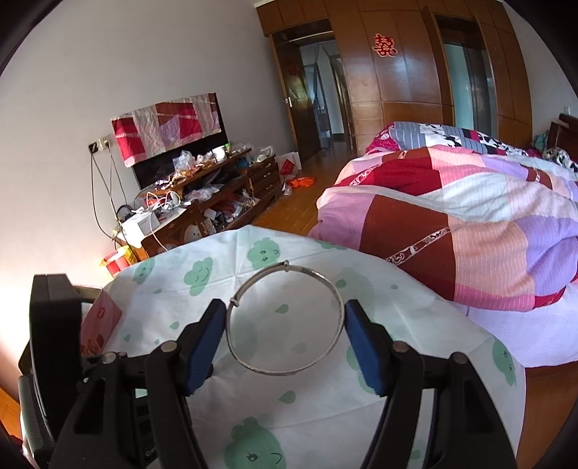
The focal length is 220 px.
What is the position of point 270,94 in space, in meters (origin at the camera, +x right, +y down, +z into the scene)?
(-0.139, -1.870, 2.263)

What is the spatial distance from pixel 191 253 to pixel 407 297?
0.30 metres

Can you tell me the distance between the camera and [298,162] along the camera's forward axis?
2601mm

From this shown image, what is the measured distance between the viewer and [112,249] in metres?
1.15

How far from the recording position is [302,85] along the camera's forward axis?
9.014 ft

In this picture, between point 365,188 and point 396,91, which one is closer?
point 365,188

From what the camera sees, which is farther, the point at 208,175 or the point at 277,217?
the point at 277,217

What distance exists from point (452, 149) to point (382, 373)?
724mm

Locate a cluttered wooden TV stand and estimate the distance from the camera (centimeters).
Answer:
[204,205], 129.5 centimeters

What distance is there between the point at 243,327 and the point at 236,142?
2.10 metres

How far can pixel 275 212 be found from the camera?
1.77 m

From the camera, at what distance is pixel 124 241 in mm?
1098

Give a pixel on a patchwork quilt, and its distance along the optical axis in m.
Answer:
(470, 217), 0.318 m

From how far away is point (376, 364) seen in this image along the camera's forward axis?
0.224 feet

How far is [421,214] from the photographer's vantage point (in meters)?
0.35

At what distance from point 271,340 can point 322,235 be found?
30.0 centimetres

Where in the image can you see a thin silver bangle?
(285, 371)

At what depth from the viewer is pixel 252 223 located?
1674 mm

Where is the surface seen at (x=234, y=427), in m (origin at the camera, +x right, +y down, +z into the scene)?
(-0.035, 0.134, 0.121)
